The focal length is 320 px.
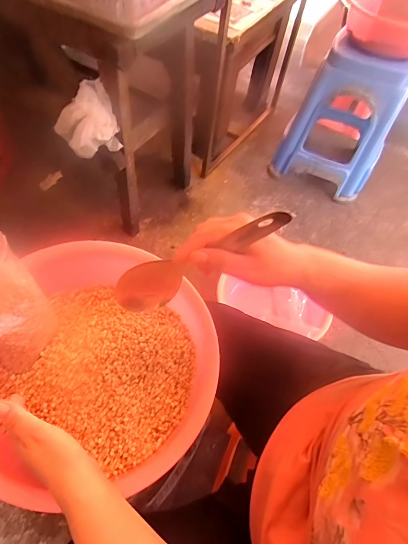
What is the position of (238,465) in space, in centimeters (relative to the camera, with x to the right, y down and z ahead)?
(7.7, 47.4, 74.5)

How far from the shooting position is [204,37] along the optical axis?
3.447 feet

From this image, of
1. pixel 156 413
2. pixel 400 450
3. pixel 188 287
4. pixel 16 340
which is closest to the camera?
pixel 400 450

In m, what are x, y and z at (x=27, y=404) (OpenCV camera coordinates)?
(-0.226, 0.170, 0.369)

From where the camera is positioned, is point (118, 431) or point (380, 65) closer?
point (118, 431)

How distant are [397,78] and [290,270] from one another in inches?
39.69

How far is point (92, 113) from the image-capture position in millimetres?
748

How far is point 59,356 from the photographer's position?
0.382 meters

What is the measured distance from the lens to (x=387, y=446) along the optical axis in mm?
229

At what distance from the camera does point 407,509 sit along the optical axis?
19.8 cm

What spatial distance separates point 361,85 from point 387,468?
1151 millimetres

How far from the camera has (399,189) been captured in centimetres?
141.7

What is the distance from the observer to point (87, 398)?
0.359 metres

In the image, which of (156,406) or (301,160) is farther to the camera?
(301,160)

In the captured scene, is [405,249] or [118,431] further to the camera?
[405,249]

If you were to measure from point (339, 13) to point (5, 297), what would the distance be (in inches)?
79.82

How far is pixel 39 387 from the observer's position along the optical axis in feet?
1.222

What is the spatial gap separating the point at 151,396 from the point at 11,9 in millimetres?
889

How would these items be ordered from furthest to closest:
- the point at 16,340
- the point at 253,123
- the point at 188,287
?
1. the point at 253,123
2. the point at 188,287
3. the point at 16,340

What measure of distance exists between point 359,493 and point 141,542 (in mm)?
177

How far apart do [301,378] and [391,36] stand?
3.179ft

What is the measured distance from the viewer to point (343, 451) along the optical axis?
263 mm

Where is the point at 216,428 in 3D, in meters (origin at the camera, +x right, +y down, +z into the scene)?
(0.025, 0.416, 0.808)
